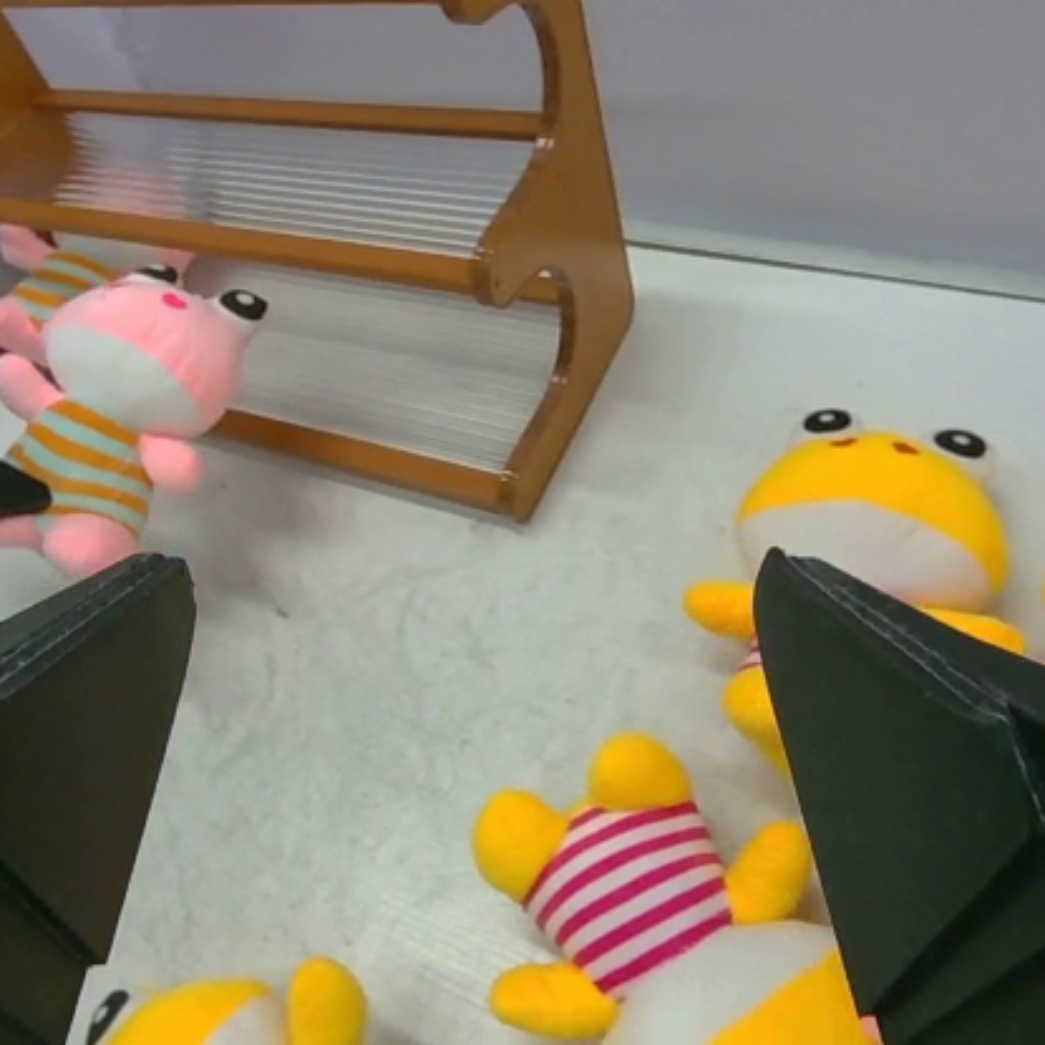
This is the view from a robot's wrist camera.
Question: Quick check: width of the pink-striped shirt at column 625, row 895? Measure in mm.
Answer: 77 millimetres.

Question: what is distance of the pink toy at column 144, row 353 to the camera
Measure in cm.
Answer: 52.4 centimetres.

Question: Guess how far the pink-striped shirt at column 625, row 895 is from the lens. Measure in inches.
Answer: 14.9 inches.

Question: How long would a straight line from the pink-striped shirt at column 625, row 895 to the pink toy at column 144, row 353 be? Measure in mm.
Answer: 351 millimetres.

